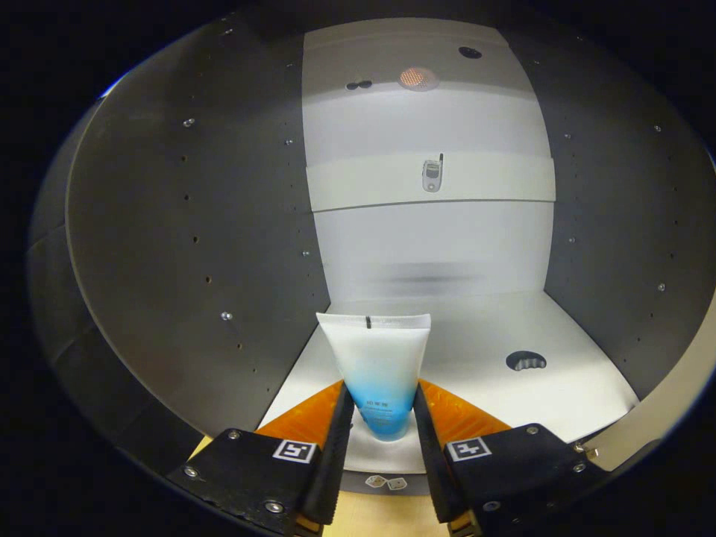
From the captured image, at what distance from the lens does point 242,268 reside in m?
0.185

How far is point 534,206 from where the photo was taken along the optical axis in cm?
25.8

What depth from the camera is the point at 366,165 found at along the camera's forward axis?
28.8cm

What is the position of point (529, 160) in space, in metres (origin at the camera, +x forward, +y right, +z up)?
(0.236, 0.221, 0.171)

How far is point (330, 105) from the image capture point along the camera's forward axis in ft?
0.872

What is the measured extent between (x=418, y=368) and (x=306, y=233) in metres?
0.247

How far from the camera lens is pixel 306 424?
86 mm

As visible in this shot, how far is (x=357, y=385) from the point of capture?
0.110 metres

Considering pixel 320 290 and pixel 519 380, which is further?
pixel 320 290

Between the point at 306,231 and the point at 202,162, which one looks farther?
the point at 306,231

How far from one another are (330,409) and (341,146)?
1.052 feet

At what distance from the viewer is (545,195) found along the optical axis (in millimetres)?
246

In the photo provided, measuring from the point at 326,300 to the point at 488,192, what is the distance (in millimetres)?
284

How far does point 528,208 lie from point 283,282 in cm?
32.4

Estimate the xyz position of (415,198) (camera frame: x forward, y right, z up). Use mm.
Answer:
(291, 71, 103)

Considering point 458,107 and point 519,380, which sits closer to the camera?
point 519,380

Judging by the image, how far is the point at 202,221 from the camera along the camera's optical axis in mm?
141

